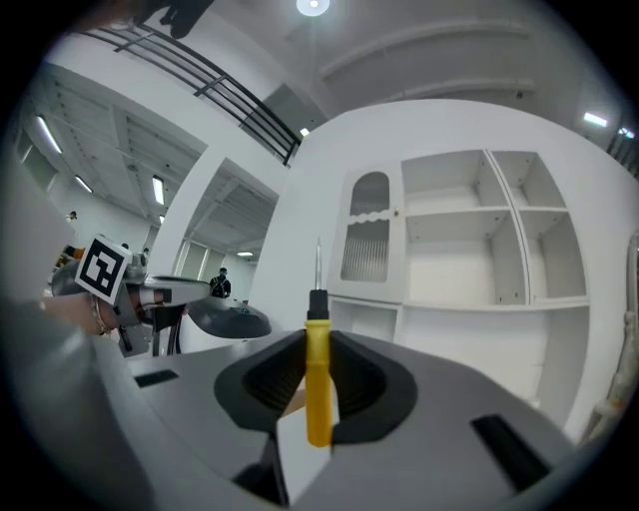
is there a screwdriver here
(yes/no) yes
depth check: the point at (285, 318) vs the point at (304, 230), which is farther the point at (304, 230)
